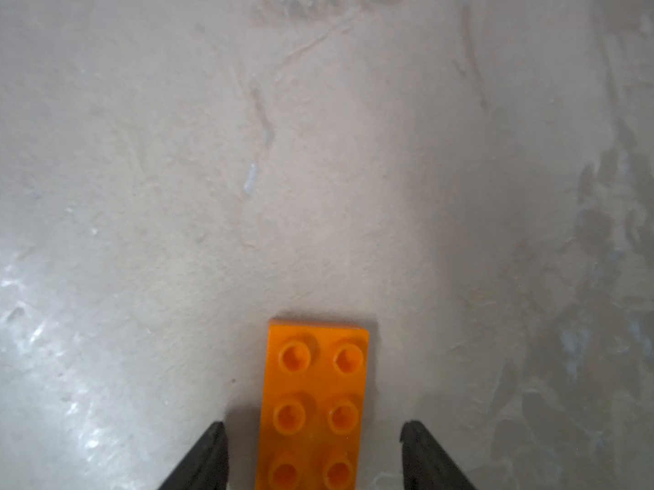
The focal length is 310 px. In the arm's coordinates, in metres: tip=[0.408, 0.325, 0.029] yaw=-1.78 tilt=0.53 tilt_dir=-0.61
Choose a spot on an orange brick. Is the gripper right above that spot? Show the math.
Orange brick: at (316, 355)
Where the gripper would land: (318, 445)
Error right in the image: about -0.001 m
Error up in the image: about 0.026 m
Image right, in the arm's axes = (cos(yaw), sin(yaw)) = (cos(-1.78), sin(-1.78)) = (-0.208, -0.978)
Image up, in the arm's axes = (-sin(yaw), cos(yaw)) = (0.978, -0.208)
Move = error right * image right + error up * image up = -0.001 * (-0.208, -0.978) + 0.026 * (0.978, -0.208) = (0.026, -0.004) m
Target = tip + move = (0.408, 0.325) + (0.026, -0.004) = (0.434, 0.321) m
Distance to move = sqrt(0.026^2 + (-0.004)^2) = 0.026 m
Lined up (within 0.02 m)? 0.026 >= 0.02, so no
